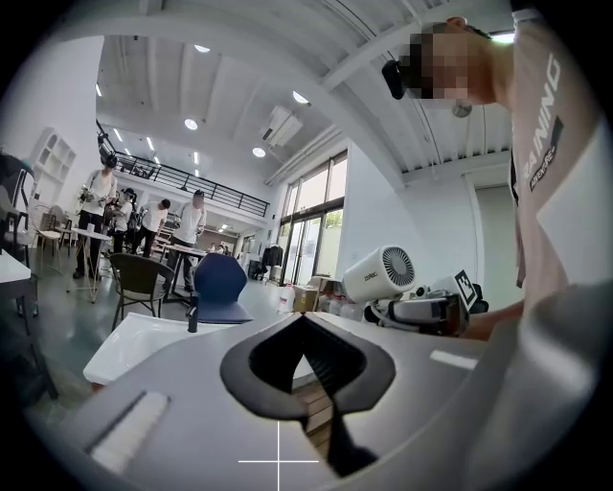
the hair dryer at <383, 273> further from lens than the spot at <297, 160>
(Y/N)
N.
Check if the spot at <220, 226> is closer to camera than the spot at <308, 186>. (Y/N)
N.
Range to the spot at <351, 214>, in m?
~2.93 meters.
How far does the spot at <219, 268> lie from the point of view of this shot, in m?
~1.12 meters.
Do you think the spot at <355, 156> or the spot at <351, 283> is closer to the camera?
The spot at <351, 283>.
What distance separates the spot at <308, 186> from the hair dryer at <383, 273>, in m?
~5.30 meters.
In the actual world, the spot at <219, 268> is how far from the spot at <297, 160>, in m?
~4.95 meters.
